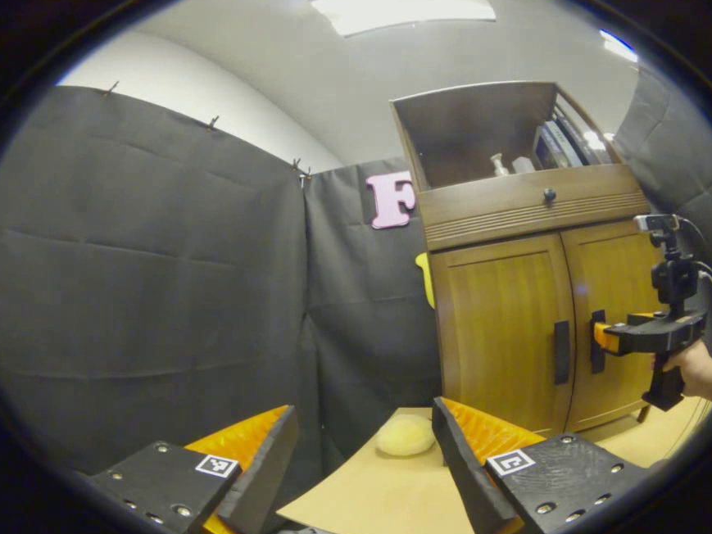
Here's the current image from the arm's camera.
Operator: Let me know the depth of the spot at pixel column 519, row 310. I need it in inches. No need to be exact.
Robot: It's 20 inches away.
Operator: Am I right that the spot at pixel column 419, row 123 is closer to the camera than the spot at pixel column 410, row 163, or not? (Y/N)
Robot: N.
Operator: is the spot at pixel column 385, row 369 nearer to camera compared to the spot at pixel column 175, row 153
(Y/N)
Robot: N.
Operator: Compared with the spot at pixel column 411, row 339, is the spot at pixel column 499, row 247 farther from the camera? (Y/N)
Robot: N.
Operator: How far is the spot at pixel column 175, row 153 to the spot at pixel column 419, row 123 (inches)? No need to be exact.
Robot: Just about 41 inches.
